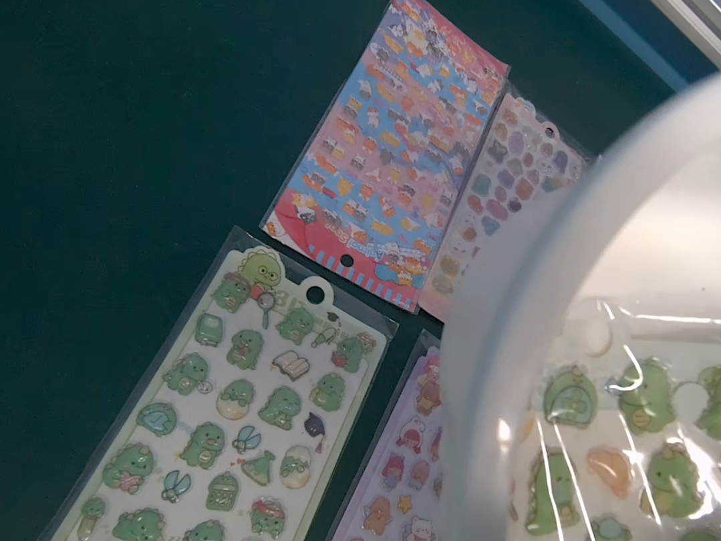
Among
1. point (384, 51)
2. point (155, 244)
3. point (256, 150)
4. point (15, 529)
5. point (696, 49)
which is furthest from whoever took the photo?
point (696, 49)

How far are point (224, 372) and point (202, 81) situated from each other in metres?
0.151

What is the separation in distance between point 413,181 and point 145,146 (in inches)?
5.67

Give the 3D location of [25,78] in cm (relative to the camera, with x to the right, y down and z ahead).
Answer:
(-15.1, -8.3, 26.2)

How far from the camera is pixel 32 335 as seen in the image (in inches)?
8.99

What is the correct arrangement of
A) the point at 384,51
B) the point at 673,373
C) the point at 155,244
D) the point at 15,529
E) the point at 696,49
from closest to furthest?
1. the point at 673,373
2. the point at 15,529
3. the point at 155,244
4. the point at 384,51
5. the point at 696,49

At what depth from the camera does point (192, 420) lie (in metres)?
0.230

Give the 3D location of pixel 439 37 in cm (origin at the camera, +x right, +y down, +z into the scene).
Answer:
(6.1, -15.8, 33.9)

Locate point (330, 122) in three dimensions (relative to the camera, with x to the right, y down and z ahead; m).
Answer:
(-0.015, -0.083, 0.294)

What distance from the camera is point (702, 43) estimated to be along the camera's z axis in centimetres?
34.2

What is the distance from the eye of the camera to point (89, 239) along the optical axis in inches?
9.66

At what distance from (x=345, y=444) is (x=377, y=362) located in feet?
0.147

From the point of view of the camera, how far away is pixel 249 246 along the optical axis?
25.9 centimetres

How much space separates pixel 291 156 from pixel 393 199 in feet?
0.206

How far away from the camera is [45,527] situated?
0.678 ft

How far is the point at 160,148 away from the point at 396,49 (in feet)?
0.531

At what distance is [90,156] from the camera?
257 mm

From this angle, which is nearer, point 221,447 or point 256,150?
point 221,447

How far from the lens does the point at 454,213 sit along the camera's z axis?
29.8cm

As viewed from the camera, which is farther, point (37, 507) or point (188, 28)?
point (188, 28)

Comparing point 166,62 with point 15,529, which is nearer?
point 15,529

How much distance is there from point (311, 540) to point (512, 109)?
11.88 inches

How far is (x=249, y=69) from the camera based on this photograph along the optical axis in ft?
0.959
